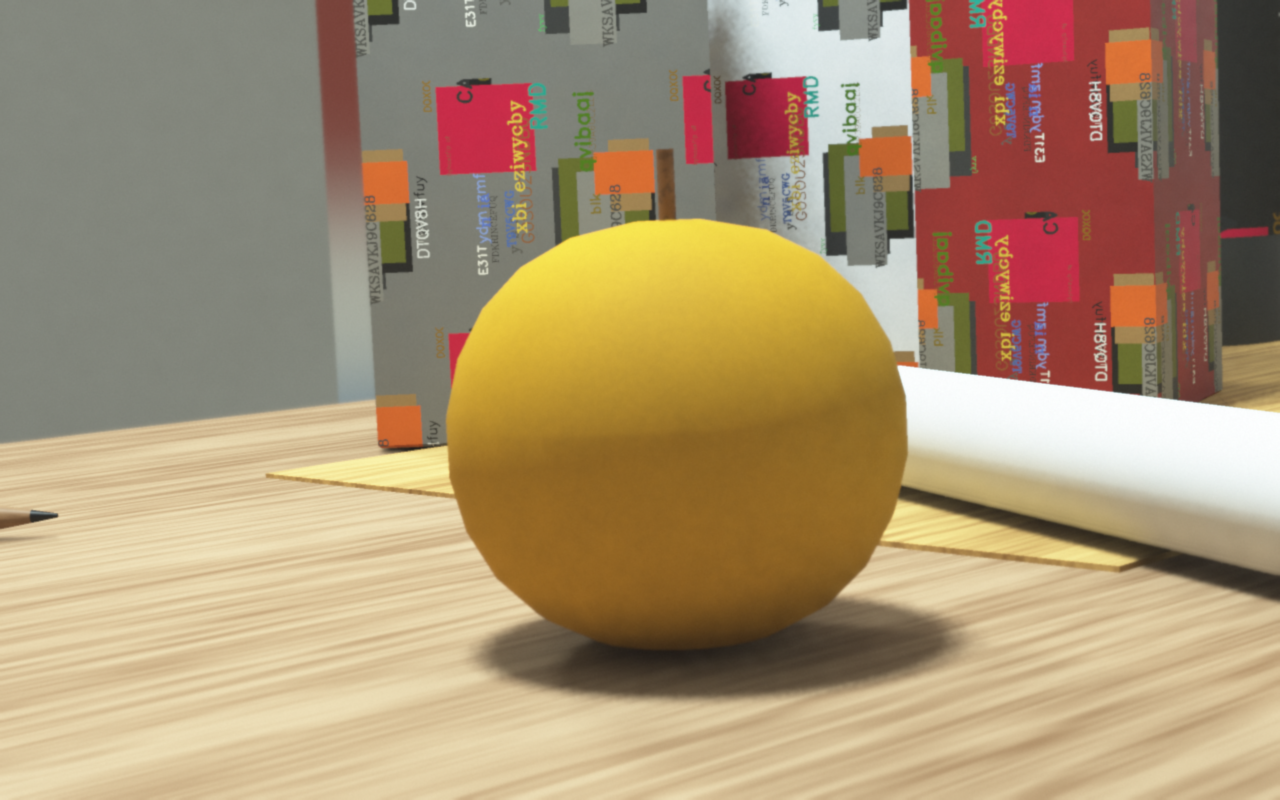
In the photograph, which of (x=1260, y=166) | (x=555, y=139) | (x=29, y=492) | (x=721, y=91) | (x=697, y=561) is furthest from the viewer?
(x=1260, y=166)

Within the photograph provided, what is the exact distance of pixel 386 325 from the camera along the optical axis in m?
0.540

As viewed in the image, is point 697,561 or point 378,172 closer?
point 697,561

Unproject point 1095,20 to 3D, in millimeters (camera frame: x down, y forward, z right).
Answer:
(-97, 522, 117)

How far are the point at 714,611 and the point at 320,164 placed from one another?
602.9 centimetres

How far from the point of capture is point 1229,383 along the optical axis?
2.025 ft

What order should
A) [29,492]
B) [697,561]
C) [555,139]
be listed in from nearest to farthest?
1. [697,561]
2. [29,492]
3. [555,139]

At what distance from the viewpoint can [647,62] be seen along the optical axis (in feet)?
1.746

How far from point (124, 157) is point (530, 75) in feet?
16.698

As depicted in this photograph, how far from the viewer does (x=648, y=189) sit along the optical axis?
1.757 feet

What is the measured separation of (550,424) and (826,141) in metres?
0.367

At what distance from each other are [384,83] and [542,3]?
0.046 metres

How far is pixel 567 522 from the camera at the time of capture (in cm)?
26.7

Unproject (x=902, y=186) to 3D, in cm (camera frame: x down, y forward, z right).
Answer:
(-6.4, 60.9, 7.9)

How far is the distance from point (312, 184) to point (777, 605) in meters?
5.988

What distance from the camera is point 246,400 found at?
5.869 metres

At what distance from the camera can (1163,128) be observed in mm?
528

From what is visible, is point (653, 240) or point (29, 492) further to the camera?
point (29, 492)

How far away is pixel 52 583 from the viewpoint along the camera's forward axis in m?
0.368

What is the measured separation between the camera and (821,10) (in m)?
0.613

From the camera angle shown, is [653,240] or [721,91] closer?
[653,240]

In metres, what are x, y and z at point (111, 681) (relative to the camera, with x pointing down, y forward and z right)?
(0.040, 0.287, -0.075)

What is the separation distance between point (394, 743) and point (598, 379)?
5.3 centimetres
